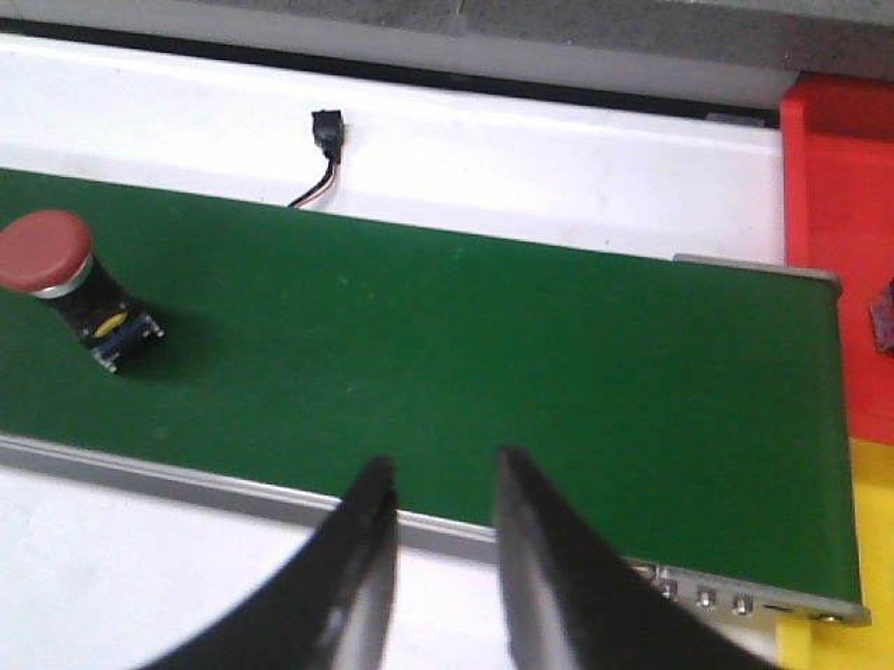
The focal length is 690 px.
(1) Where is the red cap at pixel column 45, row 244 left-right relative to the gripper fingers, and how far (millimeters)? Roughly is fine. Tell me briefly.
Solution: Best guess: 157 millimeters to the left.
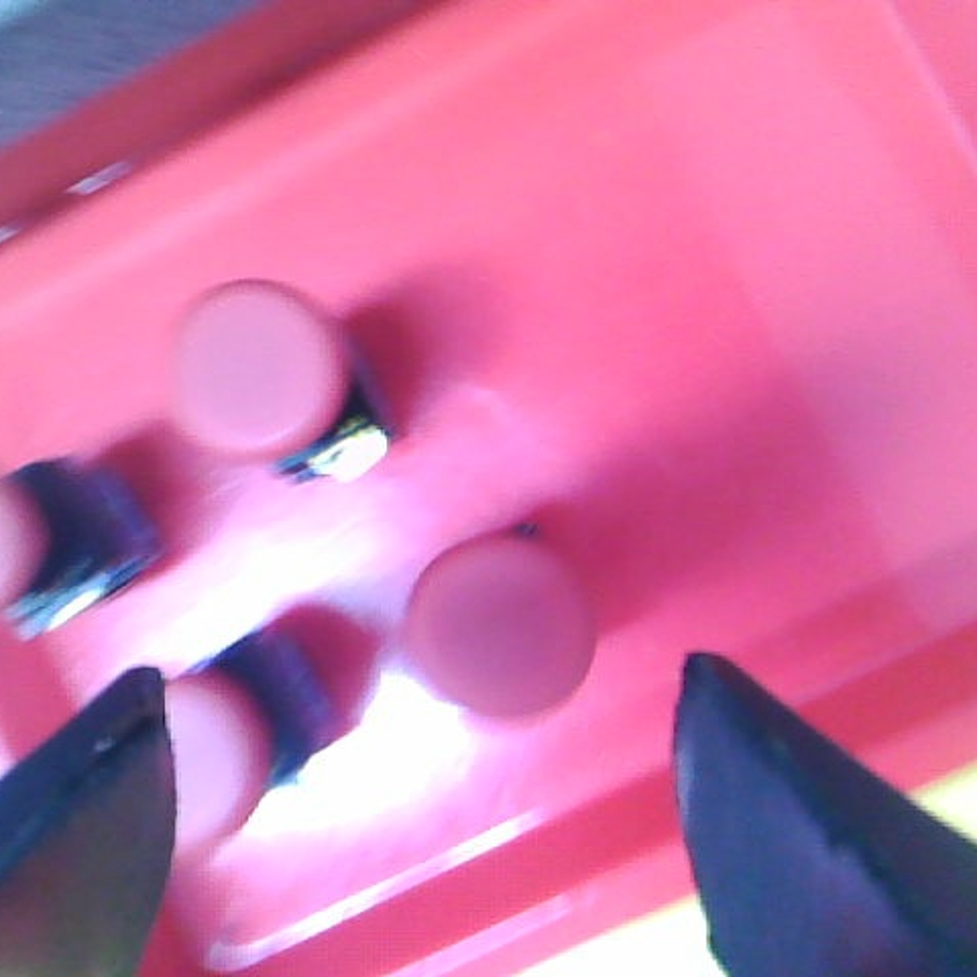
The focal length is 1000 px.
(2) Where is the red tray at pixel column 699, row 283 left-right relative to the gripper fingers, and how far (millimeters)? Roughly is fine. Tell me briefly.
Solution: Best guess: 71 millimeters to the right.
